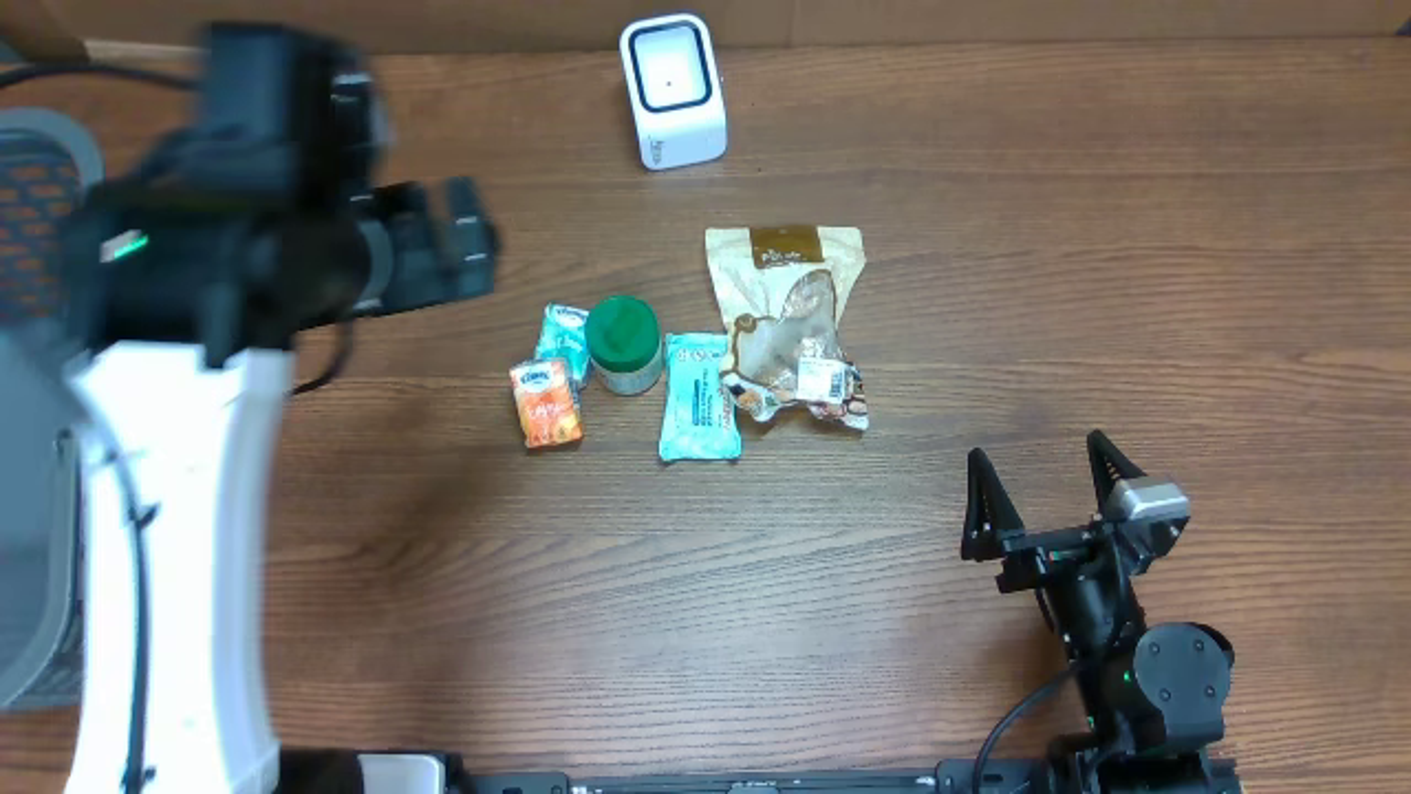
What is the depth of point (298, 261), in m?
0.401
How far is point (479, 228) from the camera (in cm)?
56.9
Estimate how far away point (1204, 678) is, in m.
0.587
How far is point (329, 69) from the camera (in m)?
0.454
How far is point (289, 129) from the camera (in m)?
0.436
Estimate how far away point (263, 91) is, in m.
0.423
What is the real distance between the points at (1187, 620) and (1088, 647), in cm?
9.5
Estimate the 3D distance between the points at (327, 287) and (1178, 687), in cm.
51.1
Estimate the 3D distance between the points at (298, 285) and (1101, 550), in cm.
53.8
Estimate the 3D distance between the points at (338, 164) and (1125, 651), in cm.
51.9
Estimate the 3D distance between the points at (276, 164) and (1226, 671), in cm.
57.5
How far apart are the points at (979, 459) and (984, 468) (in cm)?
0.9
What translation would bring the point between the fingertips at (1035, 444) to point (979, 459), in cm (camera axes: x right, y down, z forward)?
-4.7, 1.0, -2.2
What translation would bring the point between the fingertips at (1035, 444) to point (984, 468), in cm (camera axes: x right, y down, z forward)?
-4.6, 1.6, -2.9
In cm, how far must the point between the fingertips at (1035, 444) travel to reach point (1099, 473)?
5.6
